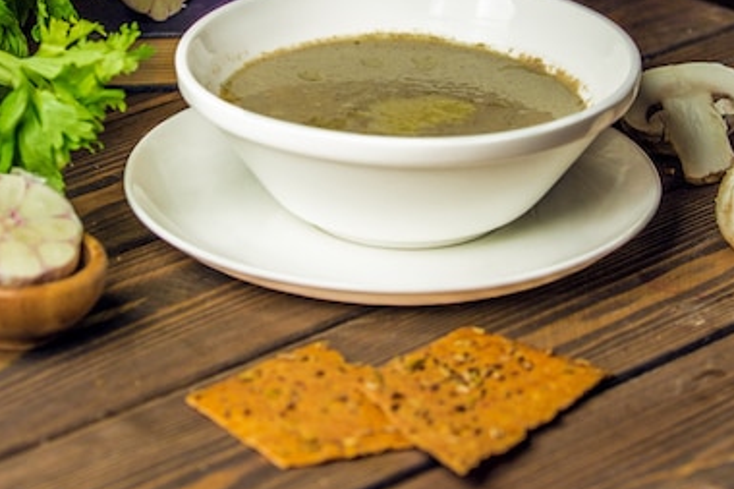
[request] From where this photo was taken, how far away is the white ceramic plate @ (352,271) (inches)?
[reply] 31.9 in.
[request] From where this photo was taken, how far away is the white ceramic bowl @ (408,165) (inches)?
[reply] 30.9 in.
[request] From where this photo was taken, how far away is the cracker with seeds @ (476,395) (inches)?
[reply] 29.9 in.
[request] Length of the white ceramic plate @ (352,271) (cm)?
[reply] 17.8 cm.
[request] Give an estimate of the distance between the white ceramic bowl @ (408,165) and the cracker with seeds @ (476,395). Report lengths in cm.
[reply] 8.0 cm.
